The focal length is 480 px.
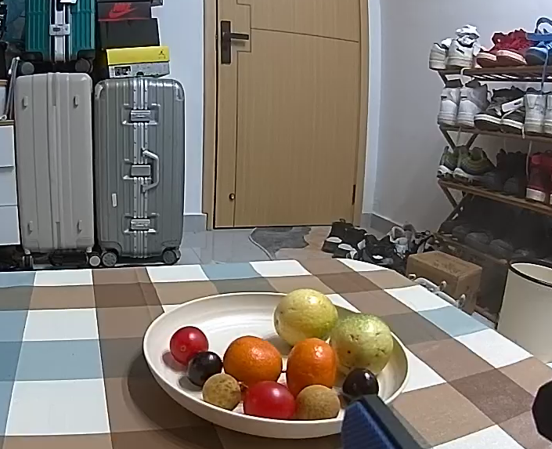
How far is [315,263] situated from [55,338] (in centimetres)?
35.8

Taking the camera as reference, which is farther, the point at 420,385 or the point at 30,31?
the point at 30,31

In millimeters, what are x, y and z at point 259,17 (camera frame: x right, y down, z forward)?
(-35, -1047, 2315)

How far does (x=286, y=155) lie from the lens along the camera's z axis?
2.550m

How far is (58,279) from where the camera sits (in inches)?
19.15

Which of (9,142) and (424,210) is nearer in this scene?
(9,142)

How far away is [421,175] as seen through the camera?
239.9 centimetres

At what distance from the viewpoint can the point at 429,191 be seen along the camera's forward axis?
2.346m

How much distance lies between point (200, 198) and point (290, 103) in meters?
0.690

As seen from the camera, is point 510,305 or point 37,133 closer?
point 510,305

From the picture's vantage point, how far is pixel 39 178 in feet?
5.329

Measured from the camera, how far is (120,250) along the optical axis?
5.881 ft

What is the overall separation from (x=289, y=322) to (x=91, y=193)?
5.030ft

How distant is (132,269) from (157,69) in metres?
1.484

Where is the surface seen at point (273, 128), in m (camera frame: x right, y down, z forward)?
(0.000, -0.496, 2.484)

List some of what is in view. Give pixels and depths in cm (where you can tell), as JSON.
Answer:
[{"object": "table", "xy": [38, 376], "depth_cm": 30.2}, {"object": "cream plate", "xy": [179, 384]}]

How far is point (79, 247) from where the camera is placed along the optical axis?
1746 millimetres

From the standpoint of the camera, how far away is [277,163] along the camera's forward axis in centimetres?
253.7
